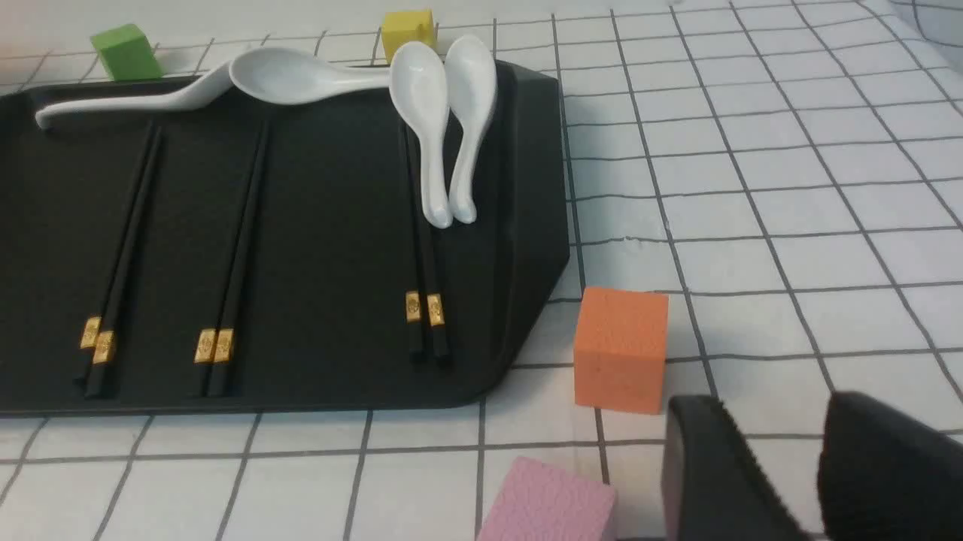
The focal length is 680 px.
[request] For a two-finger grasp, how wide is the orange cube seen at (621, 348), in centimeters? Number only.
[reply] 3.5
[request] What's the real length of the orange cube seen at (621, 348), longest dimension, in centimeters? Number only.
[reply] 5.0
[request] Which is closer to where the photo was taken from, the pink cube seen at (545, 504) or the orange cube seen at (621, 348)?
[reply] pink cube
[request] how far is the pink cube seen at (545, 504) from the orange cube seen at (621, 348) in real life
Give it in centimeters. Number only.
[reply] 6.9
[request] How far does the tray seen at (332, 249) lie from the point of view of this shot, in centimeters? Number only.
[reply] 38.2
